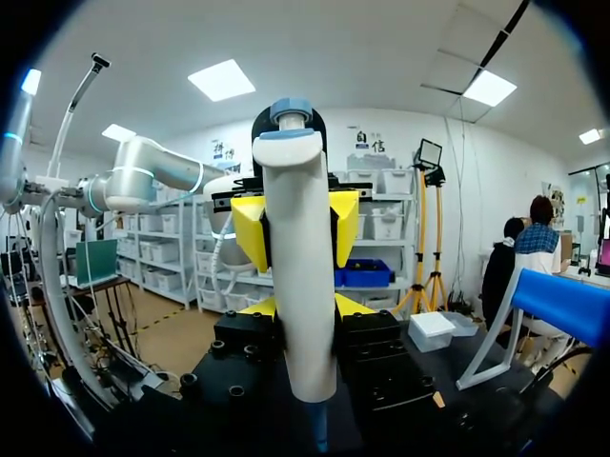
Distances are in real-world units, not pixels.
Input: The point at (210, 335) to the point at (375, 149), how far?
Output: 276 cm
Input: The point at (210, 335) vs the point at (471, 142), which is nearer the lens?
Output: the point at (210, 335)
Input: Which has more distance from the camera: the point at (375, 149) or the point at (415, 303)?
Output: the point at (375, 149)
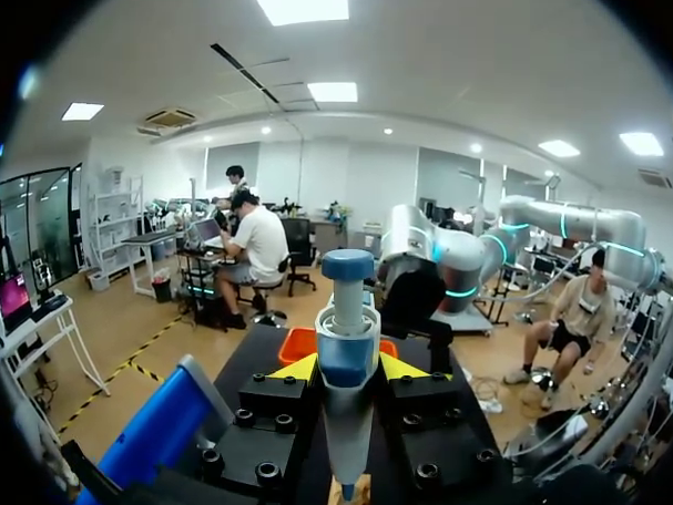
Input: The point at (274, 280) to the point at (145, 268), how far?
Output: 324 cm
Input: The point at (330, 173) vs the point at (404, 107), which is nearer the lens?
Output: the point at (404, 107)
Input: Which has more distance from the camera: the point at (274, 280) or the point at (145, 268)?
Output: the point at (145, 268)
